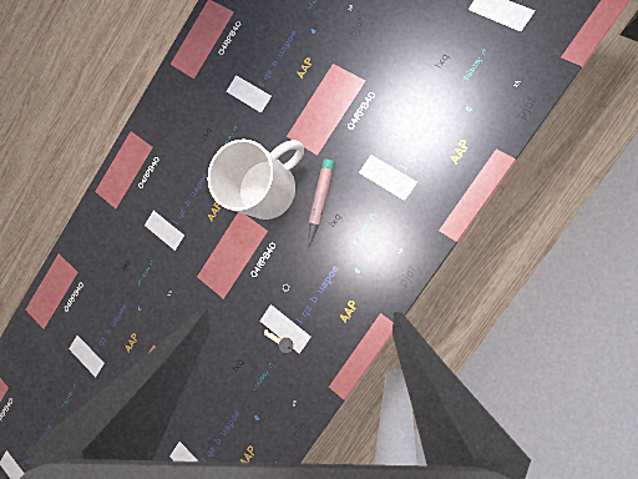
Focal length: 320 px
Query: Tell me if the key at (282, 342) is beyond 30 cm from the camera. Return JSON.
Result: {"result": true}
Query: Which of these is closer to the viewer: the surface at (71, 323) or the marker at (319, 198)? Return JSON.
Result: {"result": "marker at (319, 198)"}
